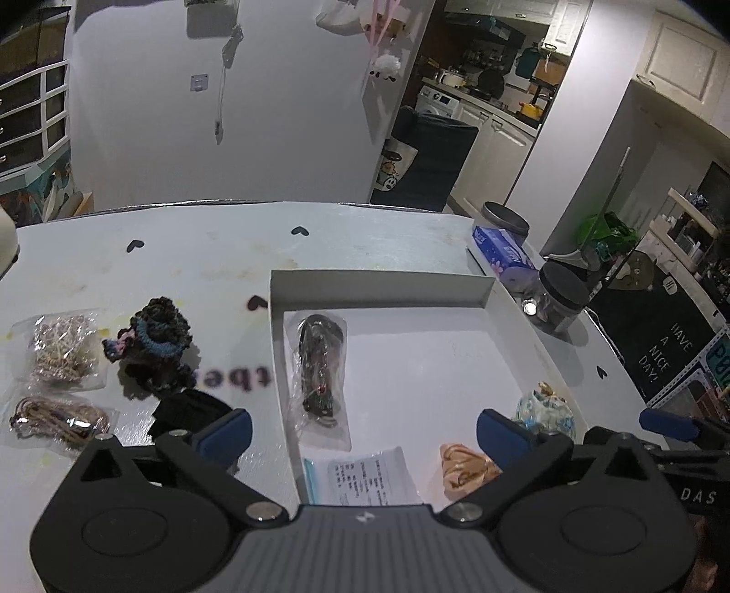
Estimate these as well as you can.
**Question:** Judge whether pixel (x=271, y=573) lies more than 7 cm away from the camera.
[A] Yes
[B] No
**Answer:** B

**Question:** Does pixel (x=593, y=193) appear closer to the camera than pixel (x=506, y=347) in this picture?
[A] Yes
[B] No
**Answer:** B

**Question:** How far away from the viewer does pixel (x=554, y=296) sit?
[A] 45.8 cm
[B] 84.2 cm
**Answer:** A

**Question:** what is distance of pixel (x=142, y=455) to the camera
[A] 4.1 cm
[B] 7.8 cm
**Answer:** B

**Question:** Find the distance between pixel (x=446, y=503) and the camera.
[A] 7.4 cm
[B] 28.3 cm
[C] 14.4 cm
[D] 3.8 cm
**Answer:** B

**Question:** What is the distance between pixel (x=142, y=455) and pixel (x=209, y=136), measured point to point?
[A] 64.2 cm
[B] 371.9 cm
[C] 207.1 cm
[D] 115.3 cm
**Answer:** D

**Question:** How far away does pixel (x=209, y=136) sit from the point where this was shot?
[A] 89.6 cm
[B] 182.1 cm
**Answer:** A

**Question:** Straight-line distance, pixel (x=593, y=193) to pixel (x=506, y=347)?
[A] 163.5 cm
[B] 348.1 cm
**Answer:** A

